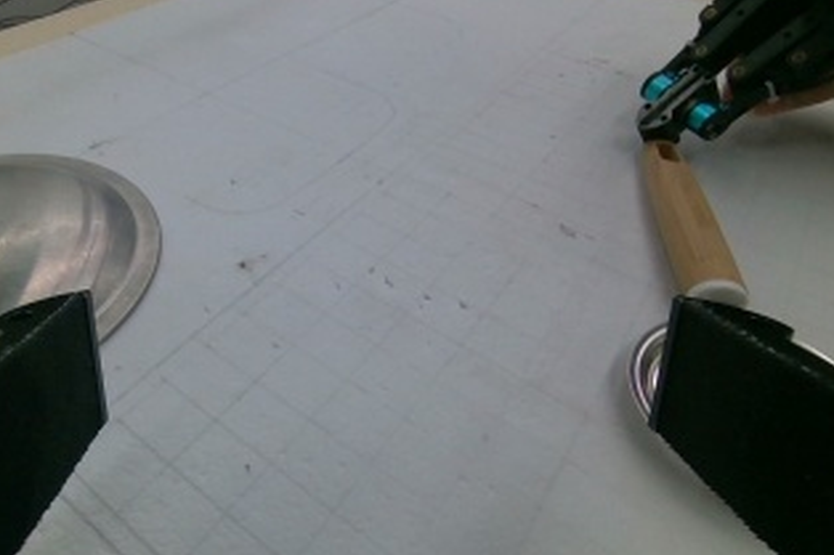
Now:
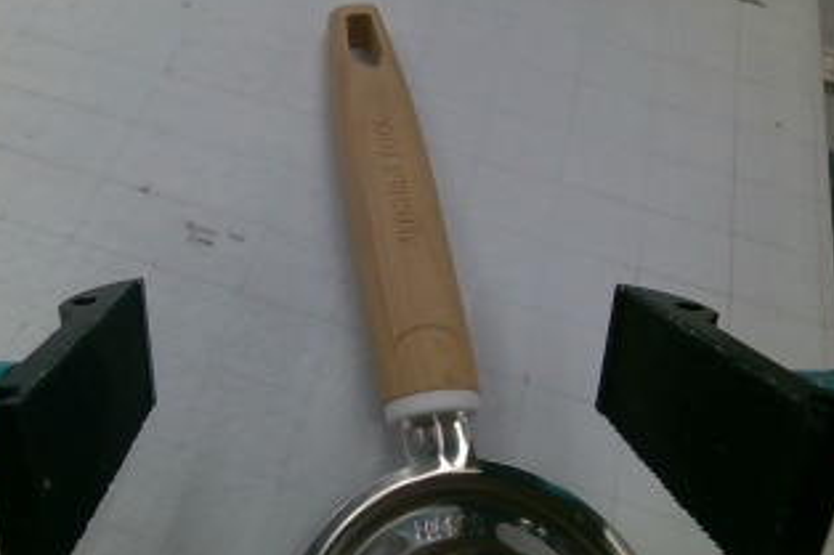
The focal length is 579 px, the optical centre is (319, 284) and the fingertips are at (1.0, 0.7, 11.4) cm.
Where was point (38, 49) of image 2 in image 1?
[470, 137]
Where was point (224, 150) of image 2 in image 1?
[579, 199]
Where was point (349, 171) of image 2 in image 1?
[663, 207]
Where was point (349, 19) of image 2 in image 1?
[658, 146]
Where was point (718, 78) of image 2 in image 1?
out of view
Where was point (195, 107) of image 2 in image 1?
[561, 178]
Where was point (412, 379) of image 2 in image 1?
[706, 275]
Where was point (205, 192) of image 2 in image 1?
[570, 215]
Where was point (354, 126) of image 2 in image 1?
[666, 184]
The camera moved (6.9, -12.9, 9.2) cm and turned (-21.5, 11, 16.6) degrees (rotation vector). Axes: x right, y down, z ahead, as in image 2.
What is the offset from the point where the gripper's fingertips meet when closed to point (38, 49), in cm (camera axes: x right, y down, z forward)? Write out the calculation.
In image 1: (470, 137)
Lens distortion: small
With the camera's turn undone = (470, 137) rotated by (21.5, -11, -16.6) degrees = (283, -152)
Disparity in x = 283 - 38 = 245 px
Pixels from centre = 283 - 319 = -36 px
Depth = (focal length · move right - pixels from centre · move ahead) / disparity = (579 · 6.9 - (-36) · 9.2) / 245 = (3995.1 - (-331.2)) / 245 = 4326.3 / 245 = 17.7 cm
Right of the camera ≈ -8.7 cm
Down from the camera ≈ -7.3 cm
Offset = (right, down, depth) - fingertips = (-8.7, -7.3, 17.7) - (1.0, 0.7, 11.4) = (-9.7, -8.0, 6.3) cm
Is that point where the fingertips would close? no
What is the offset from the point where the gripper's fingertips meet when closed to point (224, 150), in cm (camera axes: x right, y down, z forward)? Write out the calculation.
In image 1: (579, 199)
Lens distortion: small
With the camera's turn undone = (579, 199) rotated by (21.5, -11, -16.6) degrees = (414, -97)
Disparity in y = -97 - 150 = -247 px
Pixels from centre = -97 - 284 = -381 px
Depth = (focal length · move down - pixels from centre · move ahead) / disparity = (579 · (-12.9) - (-381) · 9.2) / (-247) = (-7469.1 - (-3505.2)) / (-247) = -3963.9 / (-247) = 16.0 cm
Right of the camera = (x - centre x) · depth / focal length = (224 - 319) · 16.0 / 579 = -2.6 cm
Down from the camera = (y - centre y) · depth / focal length = (150 - 284) · 16.0 / 579 = -3.7 cm
Offset = (right, down, depth) - fingertips = (-2.6, -3.7, 16.0) - (1.0, 0.7, 11.4) = (-3.6, -4.4, 4.6) cm
Is that point where the fingertips would close? no
